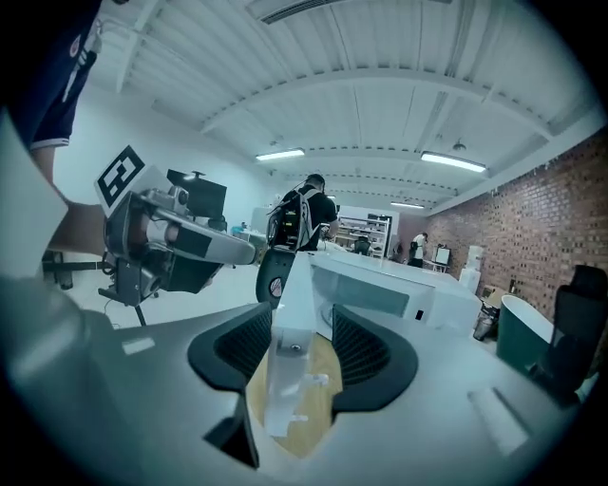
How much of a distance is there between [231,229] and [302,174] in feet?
9.287

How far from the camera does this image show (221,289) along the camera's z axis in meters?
2.051

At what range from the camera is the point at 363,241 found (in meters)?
4.238

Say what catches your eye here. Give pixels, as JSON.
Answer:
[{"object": "door", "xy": [287, 284]}]

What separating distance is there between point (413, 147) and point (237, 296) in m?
4.038

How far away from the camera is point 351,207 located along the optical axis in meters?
4.621

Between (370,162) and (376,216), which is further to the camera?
(376,216)

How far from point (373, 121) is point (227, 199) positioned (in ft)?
11.761

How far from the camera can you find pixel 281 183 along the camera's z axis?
4.742 metres

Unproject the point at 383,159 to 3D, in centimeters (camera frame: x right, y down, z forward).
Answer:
(166.8, -163.5, 254.8)

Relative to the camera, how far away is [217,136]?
2632 millimetres

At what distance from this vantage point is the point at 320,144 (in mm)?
2801

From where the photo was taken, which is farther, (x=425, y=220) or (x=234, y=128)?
(x=425, y=220)

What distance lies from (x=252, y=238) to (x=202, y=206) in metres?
1.480

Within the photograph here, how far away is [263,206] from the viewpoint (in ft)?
14.904

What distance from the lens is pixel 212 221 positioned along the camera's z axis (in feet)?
9.240

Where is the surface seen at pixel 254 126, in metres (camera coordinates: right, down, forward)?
(-0.986, -2.239, 2.365)
